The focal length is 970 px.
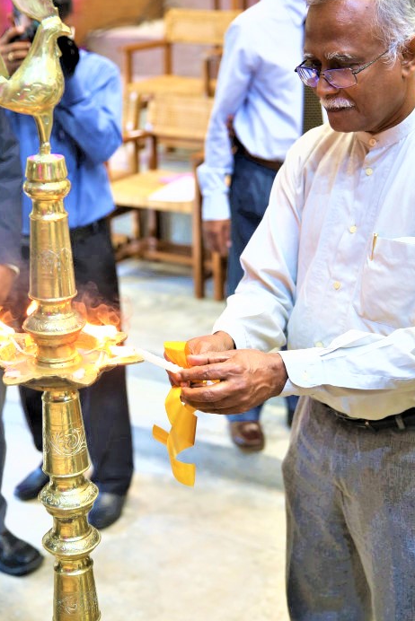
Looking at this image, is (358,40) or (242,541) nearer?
(358,40)

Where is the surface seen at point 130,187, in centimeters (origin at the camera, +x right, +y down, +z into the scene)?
(-47, -76, 598)

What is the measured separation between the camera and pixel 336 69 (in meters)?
1.73

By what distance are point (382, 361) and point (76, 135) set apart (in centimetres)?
184

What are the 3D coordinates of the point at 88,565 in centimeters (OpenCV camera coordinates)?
(-17, 36, 138)

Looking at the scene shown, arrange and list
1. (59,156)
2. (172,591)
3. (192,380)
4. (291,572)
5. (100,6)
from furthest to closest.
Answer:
(100,6)
(172,591)
(291,572)
(192,380)
(59,156)

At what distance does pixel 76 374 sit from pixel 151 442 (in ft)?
9.35

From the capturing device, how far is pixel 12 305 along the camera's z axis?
2.32 m

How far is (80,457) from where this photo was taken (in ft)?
4.32

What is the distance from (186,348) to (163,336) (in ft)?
11.2

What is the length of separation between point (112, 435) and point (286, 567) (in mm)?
1404

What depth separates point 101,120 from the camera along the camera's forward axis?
10.8 ft

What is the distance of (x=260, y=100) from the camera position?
367 cm

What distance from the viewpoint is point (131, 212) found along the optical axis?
21.2ft

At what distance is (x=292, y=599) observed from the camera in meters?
2.19

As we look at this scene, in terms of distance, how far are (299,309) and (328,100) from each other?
426 millimetres

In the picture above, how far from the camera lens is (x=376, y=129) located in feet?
6.06

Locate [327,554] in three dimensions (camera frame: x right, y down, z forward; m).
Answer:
(0.26, 0.53, 2.09)

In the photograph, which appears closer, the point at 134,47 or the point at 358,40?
the point at 358,40

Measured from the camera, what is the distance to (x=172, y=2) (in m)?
8.33

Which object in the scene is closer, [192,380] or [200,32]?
[192,380]

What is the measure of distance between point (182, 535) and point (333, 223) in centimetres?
183

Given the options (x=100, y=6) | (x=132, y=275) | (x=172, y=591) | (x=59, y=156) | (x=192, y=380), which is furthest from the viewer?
(x=100, y=6)
